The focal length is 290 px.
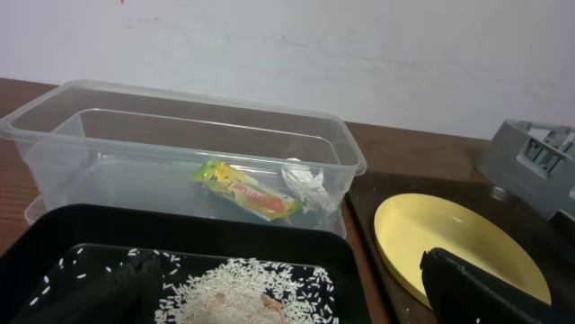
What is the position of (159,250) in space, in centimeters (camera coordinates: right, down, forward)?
(-12.4, 8.4, 27.5)

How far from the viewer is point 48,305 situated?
218mm

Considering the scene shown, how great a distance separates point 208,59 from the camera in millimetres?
542

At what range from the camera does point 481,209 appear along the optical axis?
1.434ft

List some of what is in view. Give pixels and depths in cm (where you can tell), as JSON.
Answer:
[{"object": "yellow plate", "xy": [450, 235], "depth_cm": 37.0}, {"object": "rice", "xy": [243, 283], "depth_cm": 26.2}, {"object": "clear tub", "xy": [180, 99]}, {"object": "snack wrapper", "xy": [247, 188], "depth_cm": 27.4}, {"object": "black tray", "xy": [180, 224], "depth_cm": 26.5}, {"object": "grey rack", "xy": [531, 157], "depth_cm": 46.5}]

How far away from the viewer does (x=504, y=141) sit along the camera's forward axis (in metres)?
0.510

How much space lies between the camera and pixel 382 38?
21.91 inches

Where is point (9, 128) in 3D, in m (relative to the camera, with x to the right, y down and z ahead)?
(-0.215, -0.026, 0.222)

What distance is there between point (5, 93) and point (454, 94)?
842 millimetres

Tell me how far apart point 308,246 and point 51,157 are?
0.236m

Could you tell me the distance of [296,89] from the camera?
0.591 meters

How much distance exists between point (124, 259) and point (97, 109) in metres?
0.185

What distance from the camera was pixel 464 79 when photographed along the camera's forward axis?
0.621m

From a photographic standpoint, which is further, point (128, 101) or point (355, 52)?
point (355, 52)

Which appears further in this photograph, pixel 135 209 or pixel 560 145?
pixel 560 145

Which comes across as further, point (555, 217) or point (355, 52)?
point (355, 52)

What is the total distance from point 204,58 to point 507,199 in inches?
22.58

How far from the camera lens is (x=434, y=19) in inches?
21.60
